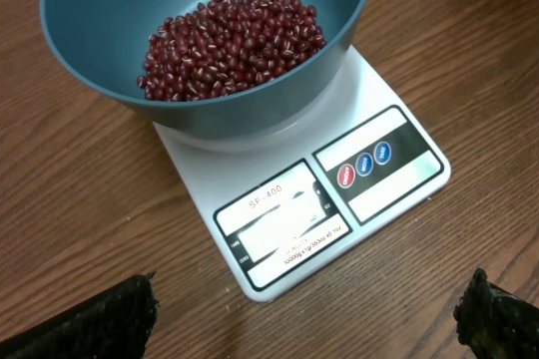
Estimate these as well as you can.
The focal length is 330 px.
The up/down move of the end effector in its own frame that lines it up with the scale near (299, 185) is 2.1 cm down.
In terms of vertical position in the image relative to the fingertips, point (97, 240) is further up.
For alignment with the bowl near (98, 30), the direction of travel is left.
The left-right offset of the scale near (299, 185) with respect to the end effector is 0.8 cm to the left.
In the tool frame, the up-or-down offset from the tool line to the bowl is 6.9 cm up.
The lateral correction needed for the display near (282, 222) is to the left.
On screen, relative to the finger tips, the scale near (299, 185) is higher.
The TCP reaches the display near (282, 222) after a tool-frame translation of 1.8 cm to the left, 3.8 cm down and 9.6 cm forward.
